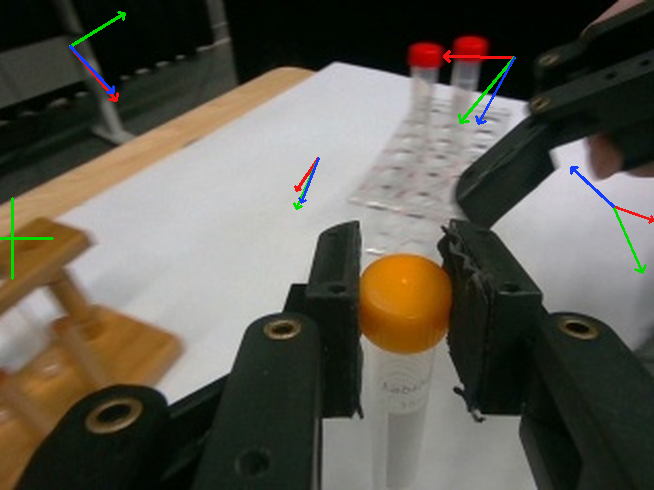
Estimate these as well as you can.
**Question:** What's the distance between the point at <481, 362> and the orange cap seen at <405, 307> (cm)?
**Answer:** Close to 1.8 cm.

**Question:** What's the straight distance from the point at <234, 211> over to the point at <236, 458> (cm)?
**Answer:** About 34.6 cm apart.

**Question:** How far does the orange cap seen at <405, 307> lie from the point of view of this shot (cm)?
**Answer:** Depth: 8.6 cm.

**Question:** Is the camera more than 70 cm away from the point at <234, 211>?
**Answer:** No

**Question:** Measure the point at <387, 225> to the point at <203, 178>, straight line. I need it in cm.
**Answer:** 21.6 cm or so.

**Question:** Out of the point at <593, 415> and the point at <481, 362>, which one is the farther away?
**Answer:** Probably the point at <481, 362>.

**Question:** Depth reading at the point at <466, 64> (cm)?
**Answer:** About 31.0 cm from the camera.

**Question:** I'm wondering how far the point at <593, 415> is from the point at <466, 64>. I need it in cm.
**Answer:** ~30.7 cm

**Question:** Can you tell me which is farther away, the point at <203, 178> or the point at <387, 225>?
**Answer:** The point at <203, 178> is further away.

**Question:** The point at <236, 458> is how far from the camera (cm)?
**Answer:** I'd say 4.8 cm.

